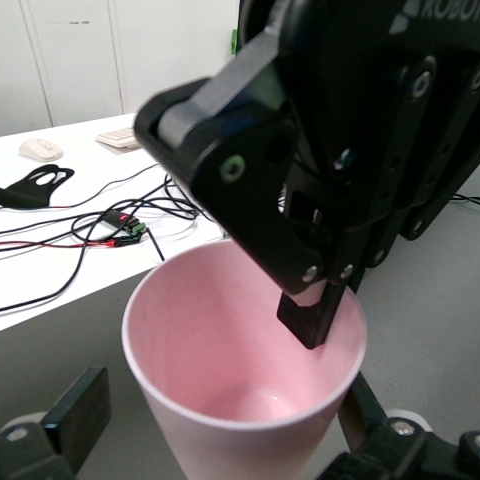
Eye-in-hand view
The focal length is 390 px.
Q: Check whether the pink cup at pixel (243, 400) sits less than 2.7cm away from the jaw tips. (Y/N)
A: N
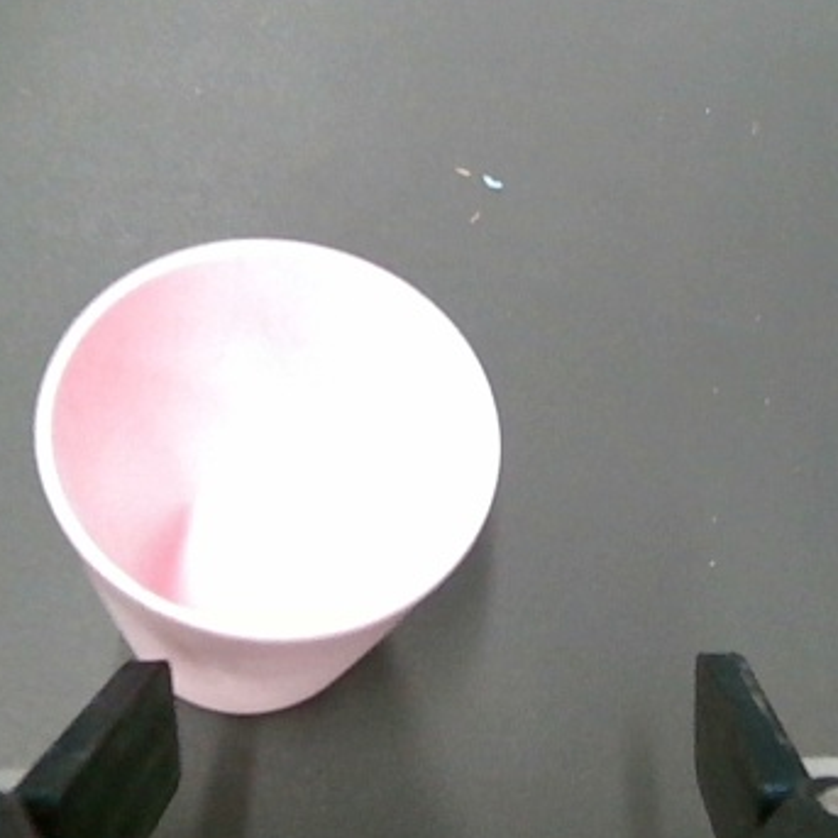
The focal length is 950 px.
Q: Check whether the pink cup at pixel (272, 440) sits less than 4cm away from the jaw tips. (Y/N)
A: N
